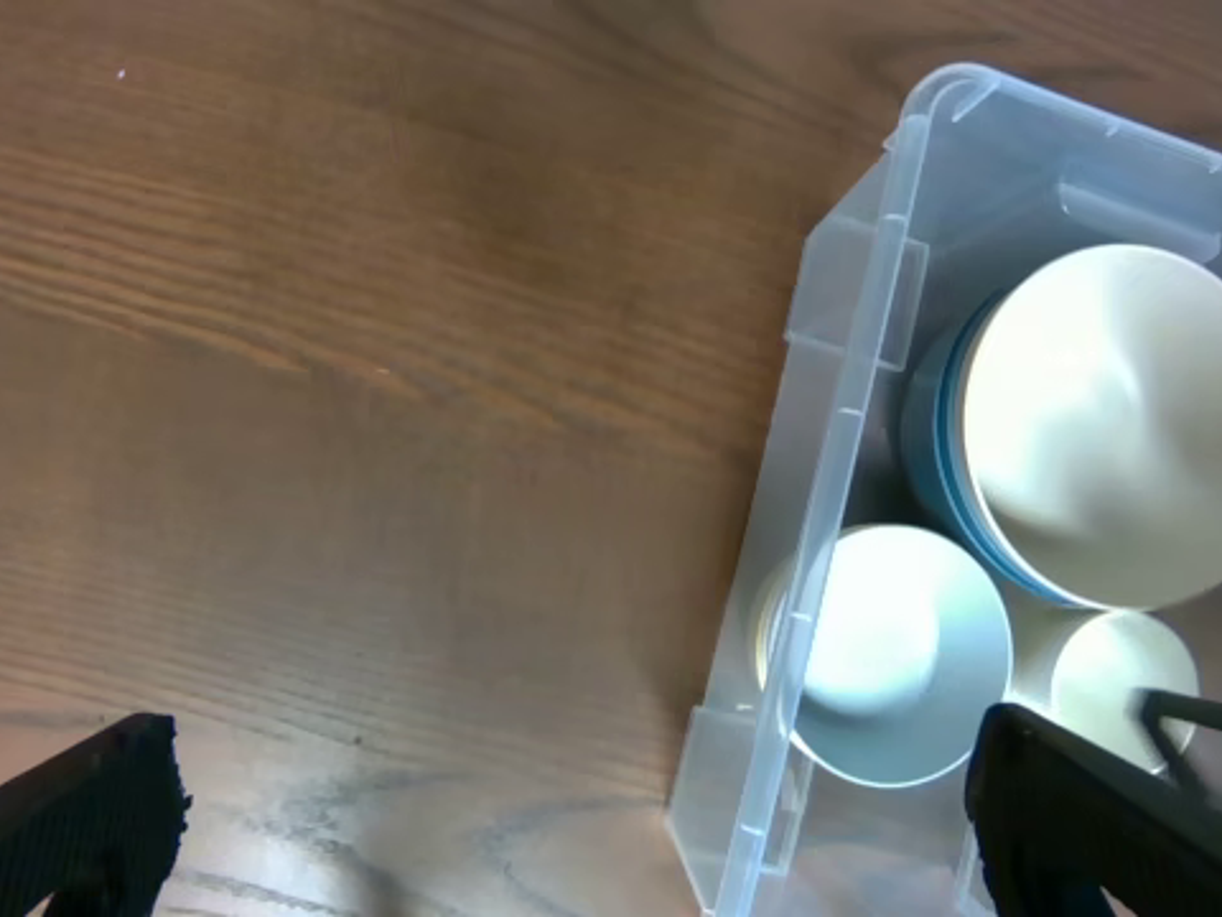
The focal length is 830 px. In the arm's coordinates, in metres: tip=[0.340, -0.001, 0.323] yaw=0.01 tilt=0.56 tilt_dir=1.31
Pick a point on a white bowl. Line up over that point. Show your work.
White bowl: at (1121, 385)
Spot straight below the gripper: (444, 577)
Offset right in the image: about 0.336 m
Offset up in the image: about 0.099 m
Image right, in the arm's axes = (cos(yaw), sin(yaw)) = (cos(0.01), sin(0.01)) = (1.000, 0.010)
Image up, in the arm's axes = (-sin(yaw), cos(yaw)) = (-0.010, 1.000)
Move = offset right * image right + offset up * image up = 0.336 * (1.000, 0.010) + 0.099 * (-0.010, 1.000) = (0.335, 0.102) m
New position = tip + move = (0.340, -0.001) + (0.335, 0.102) = (0.675, 0.101) m
Length of the move = sqrt(0.335^2 + 0.102^2) = 0.350 m
Lined up to begin with (within 0.02 m)? 0.350 >= 0.02, so no
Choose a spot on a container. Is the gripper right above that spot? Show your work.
Container: at (1019, 177)
Spot straight below the gripper: (444, 577)
Offset right in the image: about 0.262 m
Offset up in the image: about 0.191 m
Image right, in the arm's axes = (cos(yaw), sin(yaw)) = (cos(0.01), sin(0.01)) = (1.000, 0.010)
Image up, in the arm's axes = (-sin(yaw), cos(yaw)) = (-0.010, 1.000)
Move = offset right * image right + offset up * image up = 0.262 * (1.000, 0.010) + 0.191 * (-0.010, 1.000) = (0.260, 0.194) m
New position = tip + move = (0.340, -0.001) + (0.260, 0.194) = (0.600, 0.193) m
Length of the move = sqrt(0.260^2 + 0.194^2) = 0.324 m
Lined up (within 0.02 m)? 0.324 >= 0.02, so no
